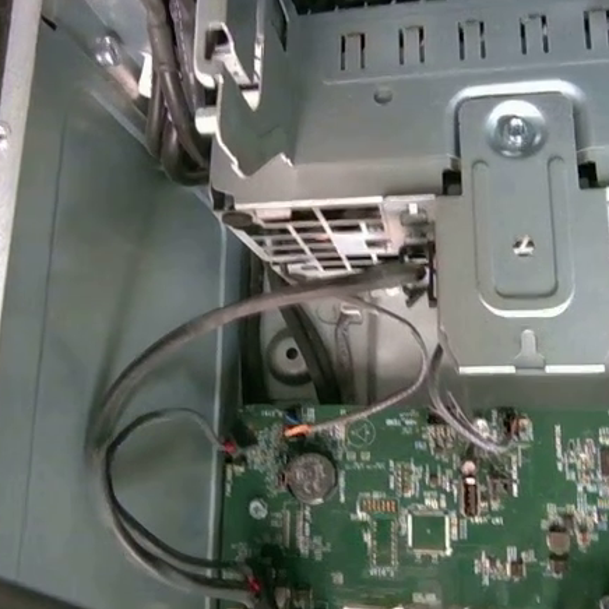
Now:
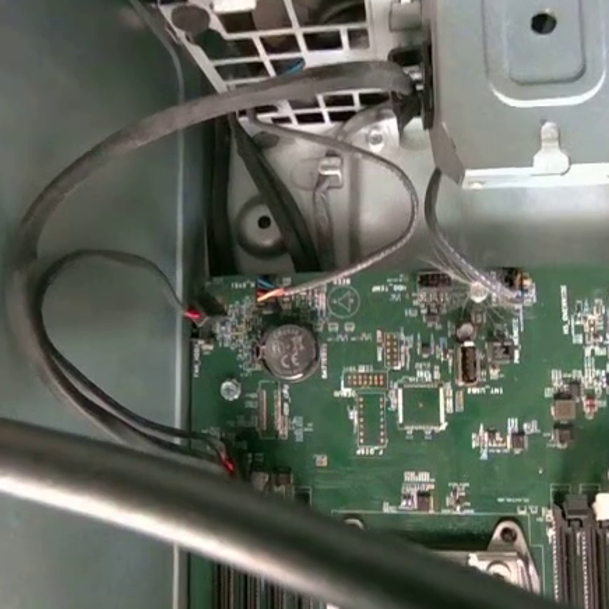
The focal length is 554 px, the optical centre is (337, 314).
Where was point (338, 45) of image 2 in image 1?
[359, 229]
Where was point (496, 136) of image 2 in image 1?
[484, 340]
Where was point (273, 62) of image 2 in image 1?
[303, 239]
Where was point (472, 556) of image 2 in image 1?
out of view
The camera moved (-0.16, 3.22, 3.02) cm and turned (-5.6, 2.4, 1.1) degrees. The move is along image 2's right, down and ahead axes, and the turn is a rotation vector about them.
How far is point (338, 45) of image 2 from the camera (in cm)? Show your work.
In image 1: (359, 229)
Lens distortion: small
Without the rotation = (359, 229) rotated by (5.6, -2.4, -1.1) degrees = (334, 172)
Parallax in y = 172 - 45 = 127 px
Pixels from centre = 172 - 314 = -142 px
Depth = (focal length * move down - pixels from centre * move ahead) / parallax = (554 * 3.22 - (-142) * 3.02) / 127 = (1783.88 - (-428.84)) / 127 = 2212.72 / 127 = 17.4 cm
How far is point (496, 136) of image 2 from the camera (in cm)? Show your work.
In image 1: (484, 340)
Lens distortion: small
Without the rotation = (484, 340) rotated by (5.6, -2.4, -1.1) degrees = (459, 283)
Parallax in y = 283 - 136 = 147 px
Pixels from centre = 283 - 314 = -31 px
Depth = (focal length * move down - pixels from centre * move ahead) / parallax = (554 * 3.22 - (-31) * 3.02) / 147 = (1783.88 - (-93.62)) / 147 = 1877.5 / 147 = 12.8 cm
